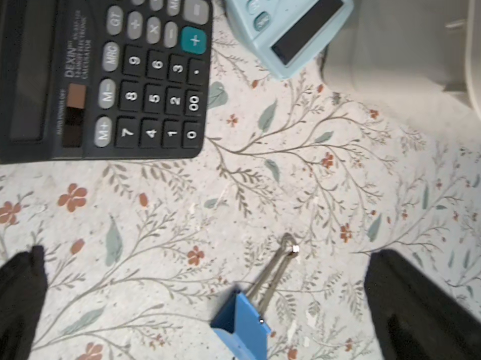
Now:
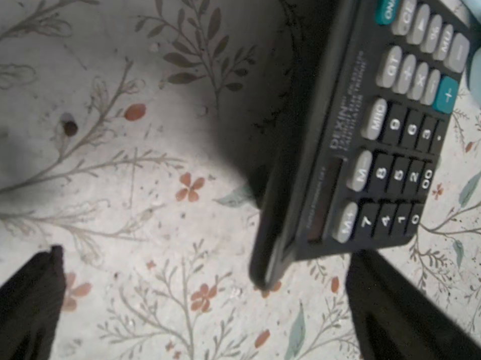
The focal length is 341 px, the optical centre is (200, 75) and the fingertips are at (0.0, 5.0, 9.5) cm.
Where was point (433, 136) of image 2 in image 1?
[188, 70]
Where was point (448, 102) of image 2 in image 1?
[197, 45]
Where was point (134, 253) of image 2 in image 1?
out of view
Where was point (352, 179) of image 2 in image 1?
[99, 100]
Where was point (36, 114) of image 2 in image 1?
out of view
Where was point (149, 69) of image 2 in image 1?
out of view
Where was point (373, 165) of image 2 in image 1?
[120, 90]
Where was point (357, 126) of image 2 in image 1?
[93, 62]
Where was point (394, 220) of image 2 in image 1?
[163, 133]
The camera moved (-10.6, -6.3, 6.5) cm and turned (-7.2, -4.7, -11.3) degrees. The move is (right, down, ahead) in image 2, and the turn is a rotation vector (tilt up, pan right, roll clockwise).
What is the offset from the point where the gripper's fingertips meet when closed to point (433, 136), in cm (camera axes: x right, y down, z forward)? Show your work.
In image 1: (188, 70)
Lens distortion: small
With the camera's turn undone = (188, 70) rotated by (7.2, 4.7, 11.3) degrees = (221, 28)
Shift in x = 221 - 433 = -212 px
Pixels from centre = 221 - 200 = 21 px
Depth = (focal length * move right - pixels from centre * move ahead) / shift = (341 * (-10.6) - 21 * 6.5) / (-212) = (-3614.6 - 136.5) / (-212) = -3751.1 / (-212) = 17.7 cm
Right of the camera ≈ 12.1 cm
Down from the camera ≈ 3.0 cm
Offset = (right, down, depth) - fingertips = (12.1, 3.0, 17.7) - (0.0, 5.0, 9.5) = (12.1, -2.0, 8.2) cm
Between the fingers? no
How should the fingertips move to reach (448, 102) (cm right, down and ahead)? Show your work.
In image 1: (197, 45)
Lens distortion: small
With the camera's turn undone = (197, 45) rotated by (7.2, 4.7, 11.3) degrees = (235, 4)
Shift in x = 235 - 448 = -213 px
Pixels from centre = 235 - 200 = 35 px
Depth = (focal length * move right - pixels from centre * move ahead) / shift = (341 * (-10.6) - 35 * 6.5) / (-213) = (-3614.6 - 227.5) / (-213) = -3842.1 / (-213) = 18.0 cm
Right of the camera = (x - centre x) * depth / focal length = (448 - 200) * 18.0 / 341 = 13.1 cm
Down from the camera = (y - centre y) * depth / focal length = (102 - 75) * 18.0 / 341 = 1.4 cm
Offset = (right, down, depth) - fingertips = (13.1, 1.4, 18.0) - (0.0, 5.0, 9.5) = (13.1, -3.6, 8.5) cm
Between the fingers? no
